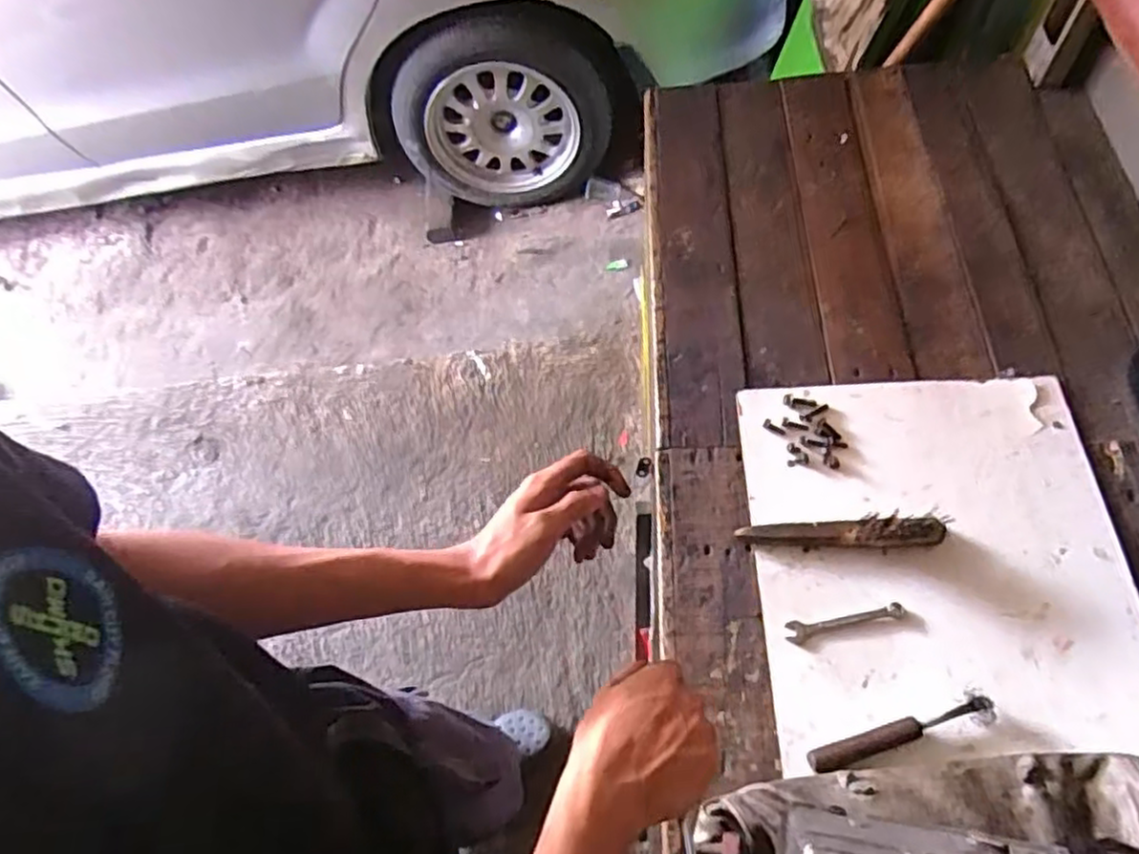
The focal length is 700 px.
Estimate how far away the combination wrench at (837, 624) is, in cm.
70.4
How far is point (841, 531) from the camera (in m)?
0.711
